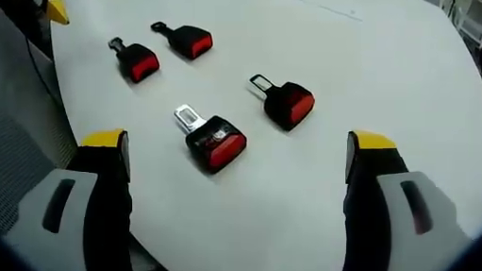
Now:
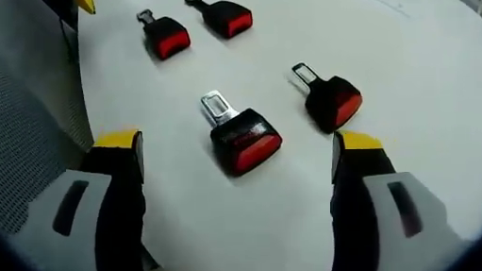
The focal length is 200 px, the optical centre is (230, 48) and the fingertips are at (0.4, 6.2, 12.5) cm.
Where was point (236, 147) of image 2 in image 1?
[207, 147]
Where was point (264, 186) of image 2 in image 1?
[236, 181]
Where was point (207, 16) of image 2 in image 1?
[172, 40]
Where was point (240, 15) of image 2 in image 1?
[201, 37]
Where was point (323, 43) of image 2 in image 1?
[278, 56]
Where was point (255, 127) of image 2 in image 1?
[222, 129]
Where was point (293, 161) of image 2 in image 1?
[259, 158]
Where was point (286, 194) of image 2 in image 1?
[257, 185]
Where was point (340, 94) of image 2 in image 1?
[293, 96]
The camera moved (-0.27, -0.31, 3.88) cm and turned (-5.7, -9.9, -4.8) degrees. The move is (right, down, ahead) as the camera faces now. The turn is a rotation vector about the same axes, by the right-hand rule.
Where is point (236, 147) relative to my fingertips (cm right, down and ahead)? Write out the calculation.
Same point in image 1: (207, 147)
Lens distortion: significant, but it mostly cancels in the depth
With the camera's turn undone = (207, 147) rotated by (5.7, 9.9, 4.8) degrees = (235, 122)
Disparity in y = 122 - 147 = -25 px
Pixels from centre = 122 - 48 = 74 px
Depth = (focal length * move down - pixels from centre * move ahead) / disparity = (200 * (-0.31) - 74 * 3.88) / (-25) = (-62 - 287.12) / (-25) = -349.12 / (-25) = 14.0 cm
Right of the camera ≈ 0.5 cm
Down from the camera ≈ 7.5 cm
Offset = (right, down, depth) - fingertips = (0.5, 7.5, 14.0) - (0.4, 6.2, 12.5) = (0.1, 1.3, 1.5) cm
Between the fingers? maybe
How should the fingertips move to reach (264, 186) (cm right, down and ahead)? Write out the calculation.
Same point in image 1: (236, 181)
Lens distortion: too large to triangulate
Estimated depth ≈ 14.6 cm
Right of the camera ≈ 3.1 cm
Down from the camera ≈ 12.3 cm
Offset = (right, down, depth) - fingertips = (3.1, 12.3, 14.6) - (0.4, 6.2, 12.5) = (2.7, 6.1, 2.1) cm
Between the fingers? no
